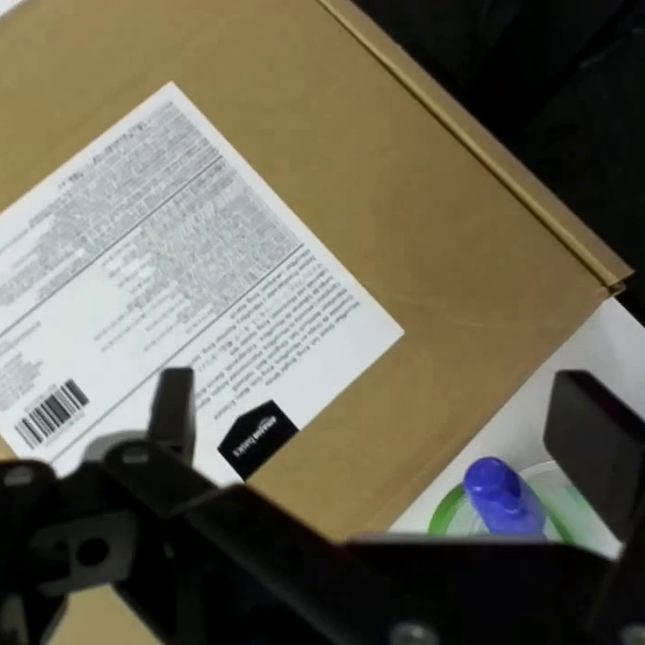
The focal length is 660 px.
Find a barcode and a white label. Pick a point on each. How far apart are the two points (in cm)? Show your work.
Barcode: pixel (56, 410), depth ~ 24.1 cm
White label: pixel (149, 267), depth ~ 25.4 cm
Offset across the image ~ 6.3 cm
Depth offset = 25.4 - 24.1 = 1.3 cm
Straight-line distance = sqrt(offset across the image**2 + depth offset**2) = sqrt(6.3**2 + 1.3**2) = 6.4 cm
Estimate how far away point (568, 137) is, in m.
1.207
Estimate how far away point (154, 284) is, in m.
0.252
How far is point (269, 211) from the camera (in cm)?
26.0
